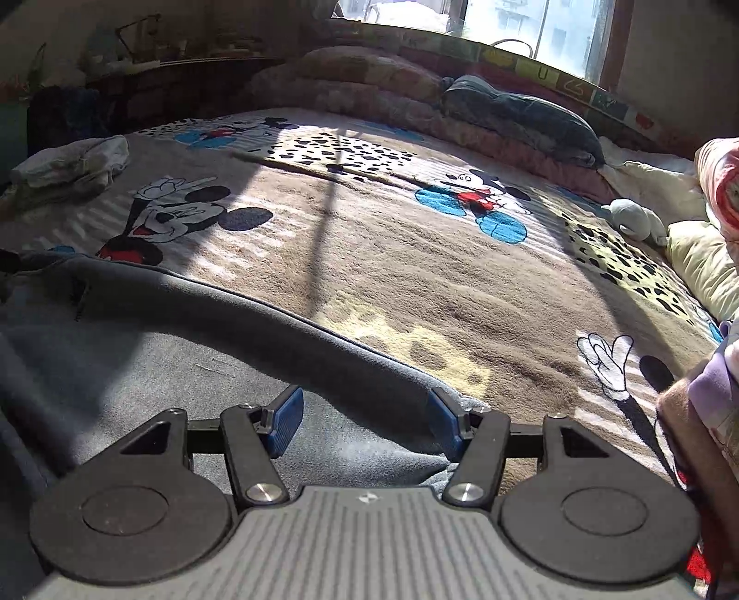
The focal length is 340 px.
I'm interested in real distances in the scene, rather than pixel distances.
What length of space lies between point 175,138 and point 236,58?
3.262 ft

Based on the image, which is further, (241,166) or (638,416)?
(241,166)

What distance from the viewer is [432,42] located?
112.7cm

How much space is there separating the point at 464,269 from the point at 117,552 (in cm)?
36.0

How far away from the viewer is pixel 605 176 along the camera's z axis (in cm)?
81.6

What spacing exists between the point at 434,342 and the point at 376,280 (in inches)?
3.26

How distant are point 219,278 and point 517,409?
262 millimetres

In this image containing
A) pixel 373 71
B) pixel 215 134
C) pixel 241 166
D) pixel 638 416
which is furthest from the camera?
pixel 373 71

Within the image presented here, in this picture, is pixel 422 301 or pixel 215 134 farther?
pixel 215 134

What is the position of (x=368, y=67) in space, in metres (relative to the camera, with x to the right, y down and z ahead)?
(0.016, -0.889, 1.025)

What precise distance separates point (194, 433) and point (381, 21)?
5.855 feet

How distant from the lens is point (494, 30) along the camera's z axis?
3.522 feet

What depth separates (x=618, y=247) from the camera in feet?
1.817

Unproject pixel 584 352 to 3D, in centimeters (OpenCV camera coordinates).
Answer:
(21.4, 4.0, 28.5)

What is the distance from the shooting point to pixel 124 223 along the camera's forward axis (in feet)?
1.086

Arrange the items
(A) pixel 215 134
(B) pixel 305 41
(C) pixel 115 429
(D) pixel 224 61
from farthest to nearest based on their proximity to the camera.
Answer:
1. (B) pixel 305 41
2. (D) pixel 224 61
3. (A) pixel 215 134
4. (C) pixel 115 429

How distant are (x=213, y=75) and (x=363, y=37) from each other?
2.343 feet

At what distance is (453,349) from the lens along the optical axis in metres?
0.263

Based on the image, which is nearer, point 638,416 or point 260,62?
point 638,416

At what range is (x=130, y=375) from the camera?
0.181m

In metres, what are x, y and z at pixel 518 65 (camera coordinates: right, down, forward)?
(0.637, -1.020, 1.049)

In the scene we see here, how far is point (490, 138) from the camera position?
0.907 metres

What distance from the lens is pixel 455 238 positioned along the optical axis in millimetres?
404
